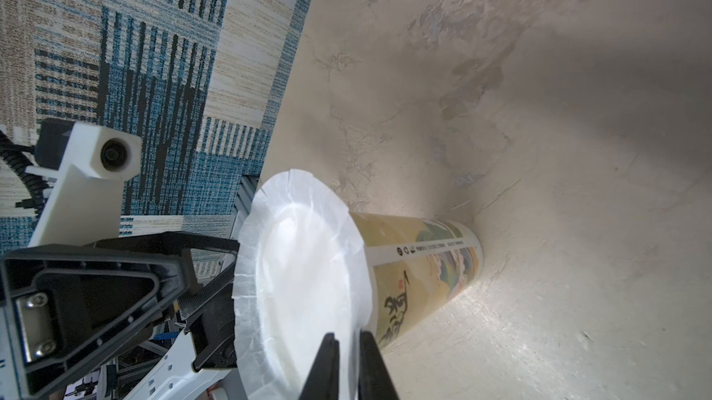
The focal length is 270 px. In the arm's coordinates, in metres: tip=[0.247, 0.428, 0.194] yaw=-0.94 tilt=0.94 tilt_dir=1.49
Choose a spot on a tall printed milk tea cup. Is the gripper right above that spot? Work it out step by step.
Tall printed milk tea cup: at (421, 263)
Where the gripper would land: (510, 280)
Gap right in the image ≈ -0.015 m
Gap up in the image ≈ 0.021 m
Image right, in the arm's axes = (cos(yaw), sin(yaw)) = (cos(-0.94), sin(-0.94)) = (0.590, -0.808)
Image up, in the arm's axes = (-sin(yaw), cos(yaw)) = (0.808, 0.590)
Move = gap right × image right + gap up × image up = -0.015 × (0.590, -0.808) + 0.021 × (0.808, 0.590) = (0.008, 0.025) m
Target = tip + move = (0.247, 0.428) + (0.008, 0.025) = (0.255, 0.453) m
Distance to move = √(0.008² + 0.025²) = 0.026 m
Lined up (within 0.02 m)? 0.026 ≥ 0.02, so no
